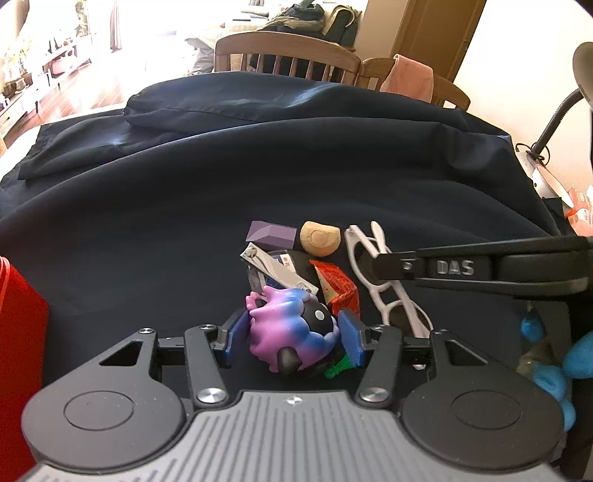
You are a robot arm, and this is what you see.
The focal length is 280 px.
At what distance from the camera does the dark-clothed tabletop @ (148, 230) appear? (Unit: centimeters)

20.6 cm.

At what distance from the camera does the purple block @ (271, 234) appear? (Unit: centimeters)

21.1 cm.

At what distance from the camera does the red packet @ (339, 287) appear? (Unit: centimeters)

18.7 cm.

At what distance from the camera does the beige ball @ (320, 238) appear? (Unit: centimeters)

20.8 cm.

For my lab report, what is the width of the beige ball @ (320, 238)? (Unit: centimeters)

3.1 cm.

